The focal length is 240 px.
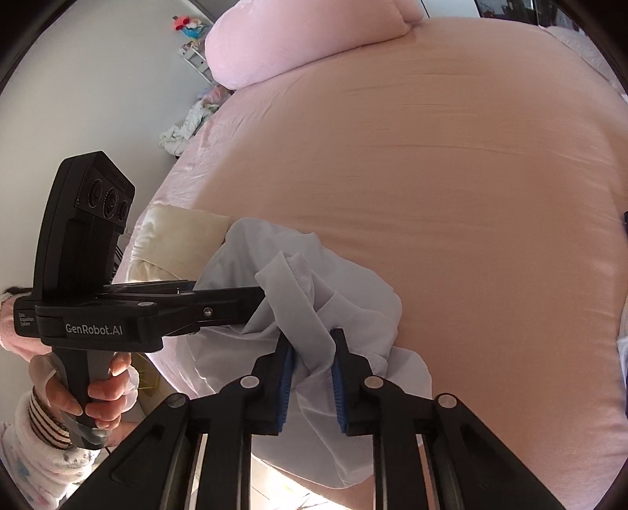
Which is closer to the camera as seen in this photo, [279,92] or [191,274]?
[191,274]

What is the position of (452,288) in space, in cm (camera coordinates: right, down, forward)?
(10.3, 1.2, 15.9)

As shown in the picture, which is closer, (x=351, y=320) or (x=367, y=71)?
(x=351, y=320)

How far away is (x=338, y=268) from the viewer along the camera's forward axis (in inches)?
5.53

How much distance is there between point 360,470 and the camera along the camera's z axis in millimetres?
84

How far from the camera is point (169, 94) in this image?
1408 millimetres

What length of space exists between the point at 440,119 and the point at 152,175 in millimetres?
2040

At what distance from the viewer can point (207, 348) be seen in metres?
0.13

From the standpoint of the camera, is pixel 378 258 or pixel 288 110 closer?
pixel 378 258

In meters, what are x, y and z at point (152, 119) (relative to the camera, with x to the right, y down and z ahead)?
(-1.355, -1.285, 1.369)

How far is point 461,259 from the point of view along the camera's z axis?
164 millimetres

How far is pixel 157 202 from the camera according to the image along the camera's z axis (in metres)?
0.64

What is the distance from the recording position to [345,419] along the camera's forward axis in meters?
0.07

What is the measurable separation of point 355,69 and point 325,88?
0.10 metres

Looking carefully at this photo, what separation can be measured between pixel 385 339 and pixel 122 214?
0.665 ft

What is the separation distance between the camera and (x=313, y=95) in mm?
428

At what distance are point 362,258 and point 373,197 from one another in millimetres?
69

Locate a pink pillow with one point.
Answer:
(306, 35)
